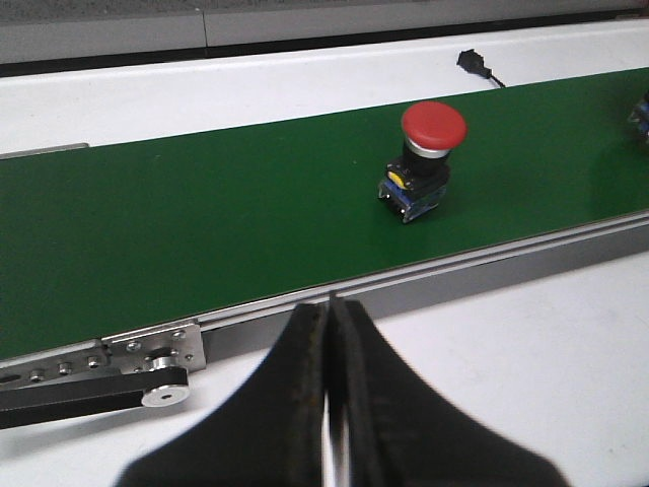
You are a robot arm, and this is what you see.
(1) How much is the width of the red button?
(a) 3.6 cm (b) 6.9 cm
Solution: a
